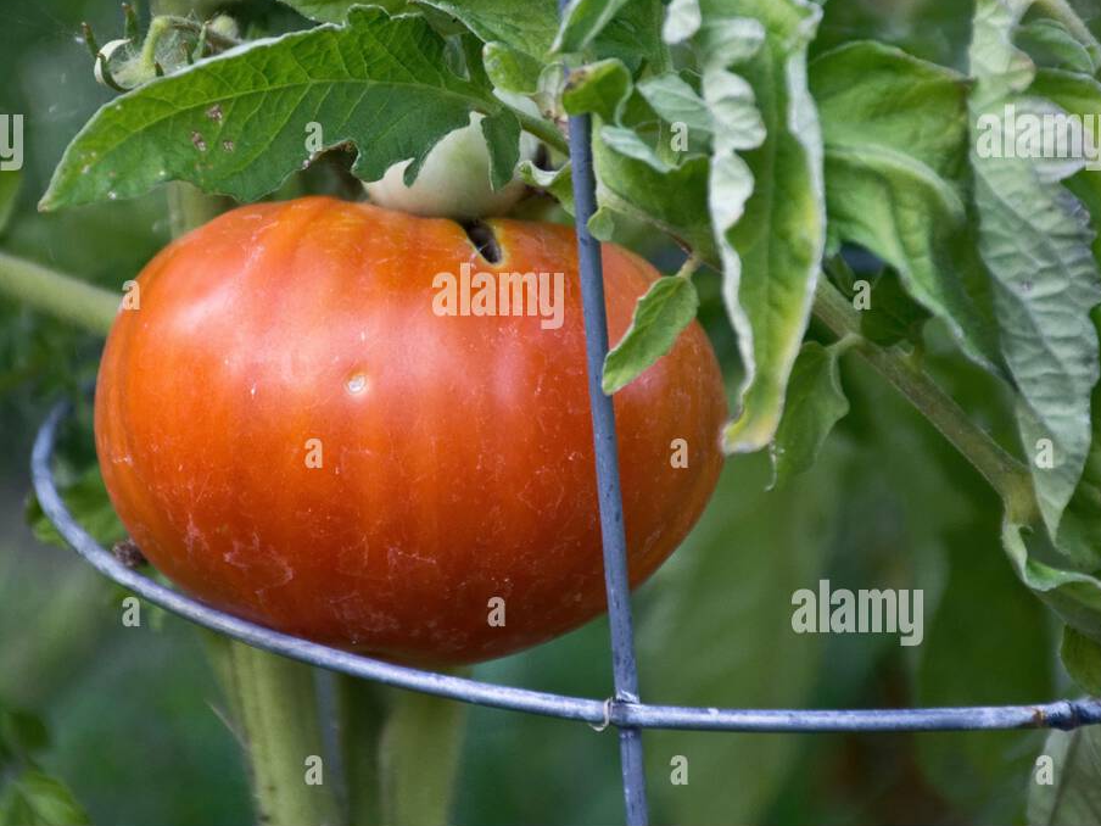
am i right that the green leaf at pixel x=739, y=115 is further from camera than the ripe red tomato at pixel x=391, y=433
Nope.

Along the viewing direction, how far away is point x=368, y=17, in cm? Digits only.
41.3

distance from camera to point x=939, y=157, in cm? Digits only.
38.3

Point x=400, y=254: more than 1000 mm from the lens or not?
Nope.

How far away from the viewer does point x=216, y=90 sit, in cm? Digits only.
41.2

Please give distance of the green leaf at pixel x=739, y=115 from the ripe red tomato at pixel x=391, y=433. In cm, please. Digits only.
9.1

